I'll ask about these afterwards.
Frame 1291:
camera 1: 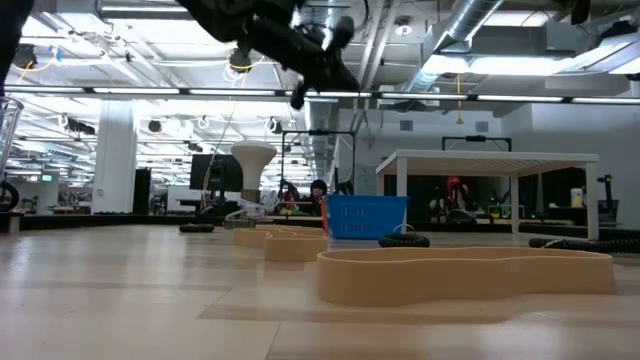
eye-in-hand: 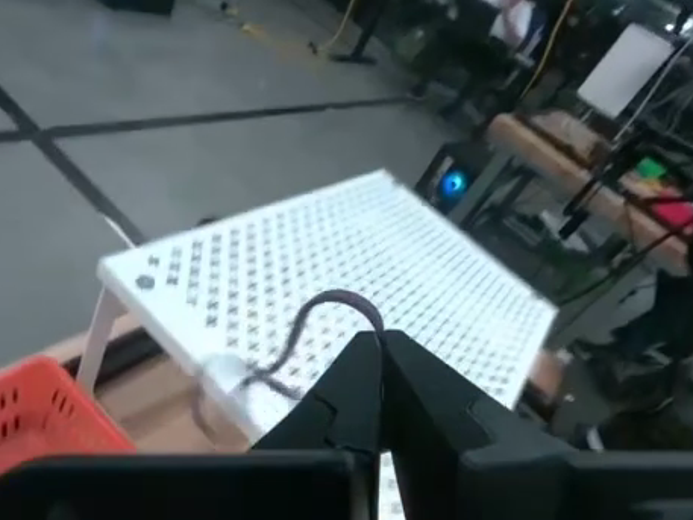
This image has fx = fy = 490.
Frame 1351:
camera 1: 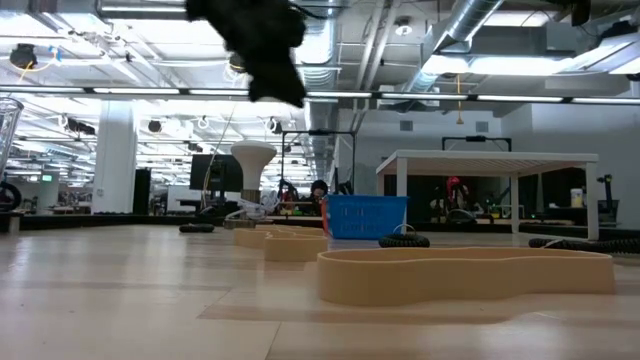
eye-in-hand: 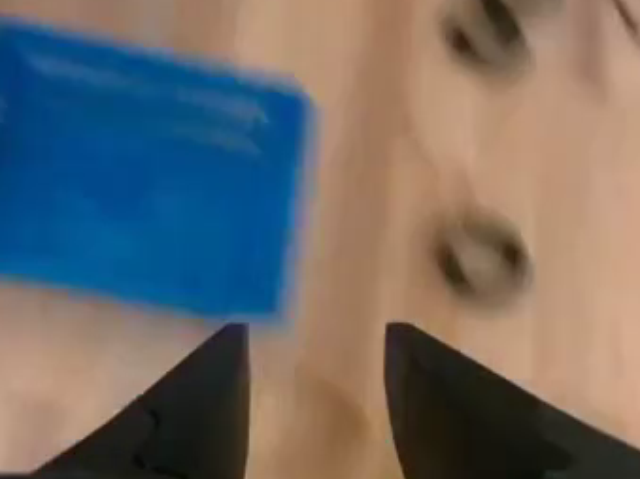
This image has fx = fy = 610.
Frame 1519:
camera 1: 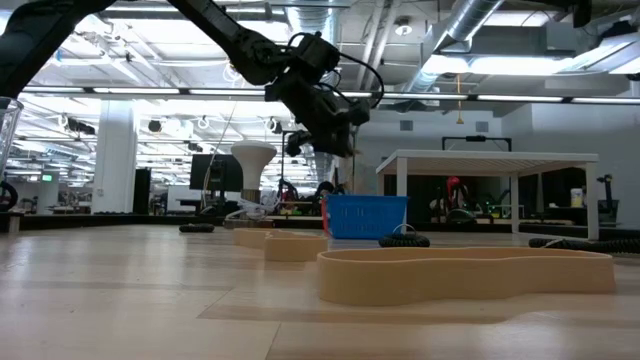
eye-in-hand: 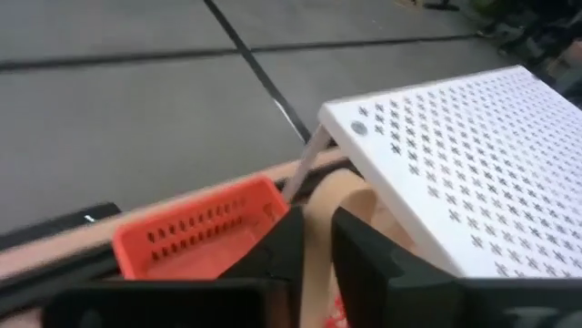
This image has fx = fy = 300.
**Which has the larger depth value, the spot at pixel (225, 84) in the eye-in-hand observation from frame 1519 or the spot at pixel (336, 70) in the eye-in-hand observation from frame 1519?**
spot at pixel (336, 70) in the eye-in-hand observation from frame 1519

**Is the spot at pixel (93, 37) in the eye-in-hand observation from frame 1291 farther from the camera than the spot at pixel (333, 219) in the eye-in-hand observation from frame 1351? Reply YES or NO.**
YES

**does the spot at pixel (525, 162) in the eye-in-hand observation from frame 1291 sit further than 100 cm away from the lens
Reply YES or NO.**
YES

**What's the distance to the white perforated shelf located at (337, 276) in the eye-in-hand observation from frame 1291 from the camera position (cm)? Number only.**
34

